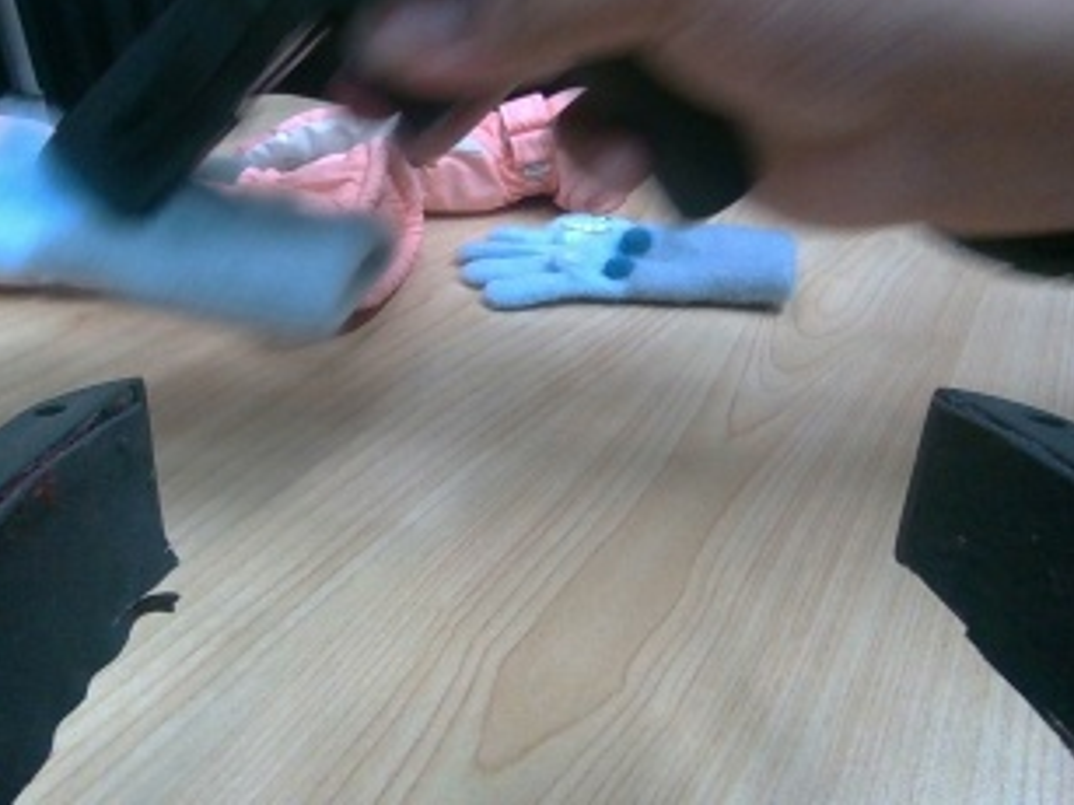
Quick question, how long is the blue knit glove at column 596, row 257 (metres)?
0.133
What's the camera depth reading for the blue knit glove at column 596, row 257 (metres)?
0.305
